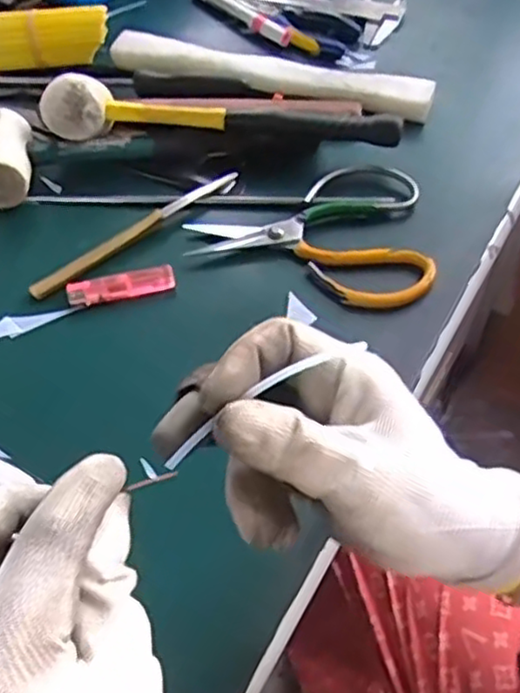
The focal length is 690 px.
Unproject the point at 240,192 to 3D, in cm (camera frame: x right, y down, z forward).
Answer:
(-1.6, -12.7, 57.7)

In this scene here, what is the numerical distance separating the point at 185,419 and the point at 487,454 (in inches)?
43.73

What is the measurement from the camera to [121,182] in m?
0.58

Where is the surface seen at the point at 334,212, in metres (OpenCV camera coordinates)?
(0.058, -0.104, 0.544)

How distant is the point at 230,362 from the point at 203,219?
31.1cm

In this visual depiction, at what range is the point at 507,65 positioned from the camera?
0.65 metres

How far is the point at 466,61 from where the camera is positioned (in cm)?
67.2

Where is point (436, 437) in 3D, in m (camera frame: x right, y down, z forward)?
(0.069, 0.036, 0.272)

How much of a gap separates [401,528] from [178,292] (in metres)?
0.30

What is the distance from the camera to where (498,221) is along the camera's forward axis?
55.0 cm

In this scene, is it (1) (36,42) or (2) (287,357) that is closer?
(2) (287,357)

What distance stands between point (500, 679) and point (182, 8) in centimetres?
71.3

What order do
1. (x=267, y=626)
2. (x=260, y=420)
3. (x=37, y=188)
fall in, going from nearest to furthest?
1. (x=260, y=420)
2. (x=267, y=626)
3. (x=37, y=188)

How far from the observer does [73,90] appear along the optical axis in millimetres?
551

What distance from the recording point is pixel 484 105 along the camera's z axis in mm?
645

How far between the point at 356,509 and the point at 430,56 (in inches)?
22.53

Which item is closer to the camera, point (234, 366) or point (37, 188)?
point (234, 366)

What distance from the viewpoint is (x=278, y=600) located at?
1.202 ft

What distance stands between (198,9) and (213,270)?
0.38m

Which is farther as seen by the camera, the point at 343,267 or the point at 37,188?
the point at 37,188

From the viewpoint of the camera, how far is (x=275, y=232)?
0.53 m

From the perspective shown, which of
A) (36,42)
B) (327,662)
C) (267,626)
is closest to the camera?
(267,626)

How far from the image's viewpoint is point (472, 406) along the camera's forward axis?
4.109ft
